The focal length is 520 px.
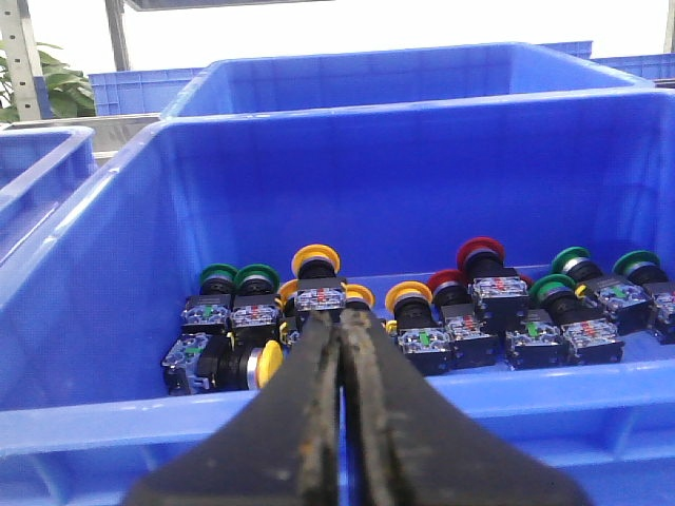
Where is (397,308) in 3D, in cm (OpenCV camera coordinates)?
(4.6, 6.1, 40.3)

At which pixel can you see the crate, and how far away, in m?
[96, 265], 0.272 m

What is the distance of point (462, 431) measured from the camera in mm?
70

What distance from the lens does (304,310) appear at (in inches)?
13.91

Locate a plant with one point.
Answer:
(58, 89)

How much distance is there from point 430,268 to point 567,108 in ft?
0.581

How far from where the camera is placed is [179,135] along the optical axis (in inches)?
16.13

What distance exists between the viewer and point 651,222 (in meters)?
0.445

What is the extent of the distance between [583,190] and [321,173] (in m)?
0.229

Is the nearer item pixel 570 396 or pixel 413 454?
pixel 413 454

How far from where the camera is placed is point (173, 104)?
0.476m

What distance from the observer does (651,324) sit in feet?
1.280

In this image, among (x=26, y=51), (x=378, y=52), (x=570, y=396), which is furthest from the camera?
(x=26, y=51)

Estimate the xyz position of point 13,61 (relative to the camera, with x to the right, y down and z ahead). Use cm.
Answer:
(-66.2, -34.2, 106.0)

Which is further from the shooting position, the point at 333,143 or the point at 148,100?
the point at 148,100

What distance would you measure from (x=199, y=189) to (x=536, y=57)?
1.486 feet

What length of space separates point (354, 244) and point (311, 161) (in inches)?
3.41

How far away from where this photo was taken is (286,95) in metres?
0.722

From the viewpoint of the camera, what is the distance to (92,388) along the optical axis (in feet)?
0.840
